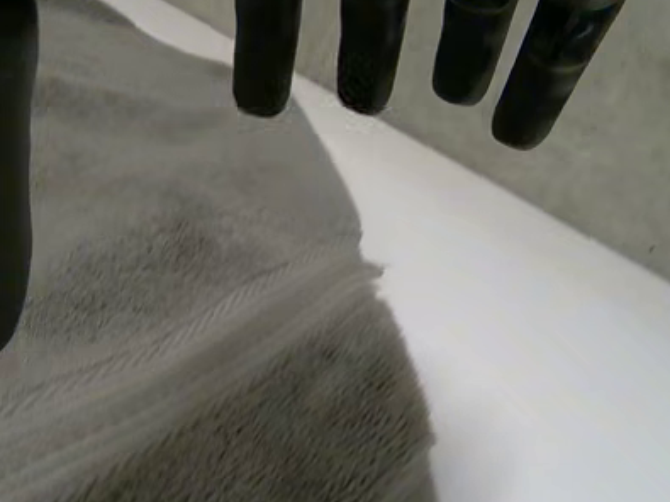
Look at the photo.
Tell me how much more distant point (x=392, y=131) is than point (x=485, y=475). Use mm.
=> Roughly 391 mm.
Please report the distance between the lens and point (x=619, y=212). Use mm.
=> Roughly 658 mm.
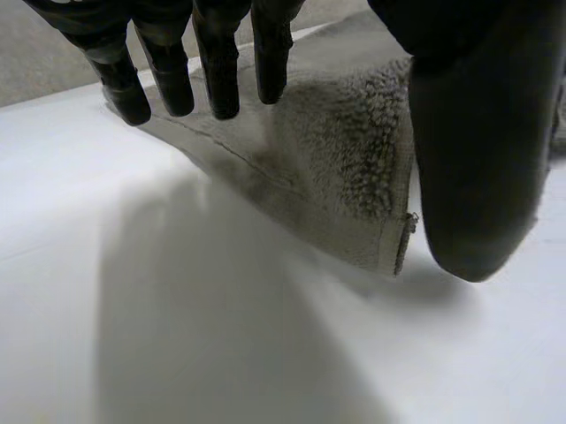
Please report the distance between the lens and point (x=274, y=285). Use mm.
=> Roughly 125 mm.
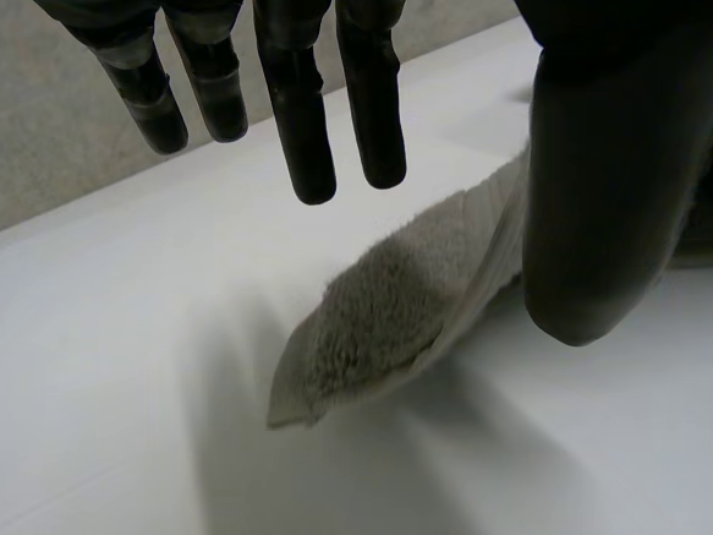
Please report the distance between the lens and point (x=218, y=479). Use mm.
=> Roughly 164 mm.
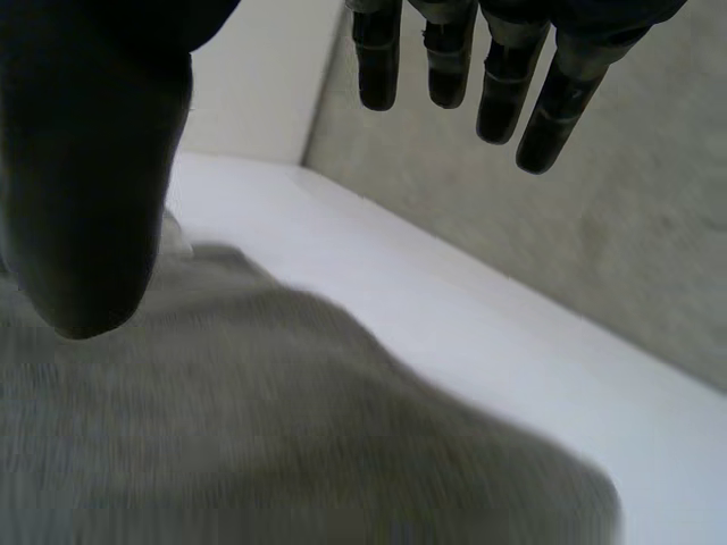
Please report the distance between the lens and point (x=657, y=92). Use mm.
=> Roughly 527 mm.
